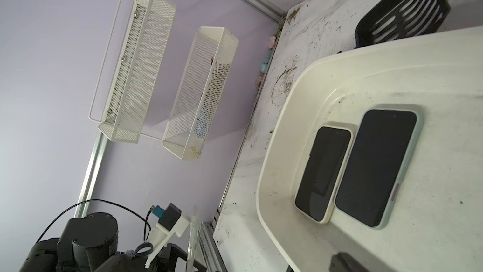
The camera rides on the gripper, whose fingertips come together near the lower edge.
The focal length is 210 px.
The z-distance from the camera to the smaller phone at x=322, y=174 is 37.0 cm.
In the gripper's forward direction, the gap from the tips to the larger phone at x=377, y=168 measures 18.7 cm.
In the photo, the smaller phone at x=322, y=174 is found to the right of the gripper.
The side-to-side move that centers the gripper on the larger phone at x=377, y=168 is 20.4 cm right.
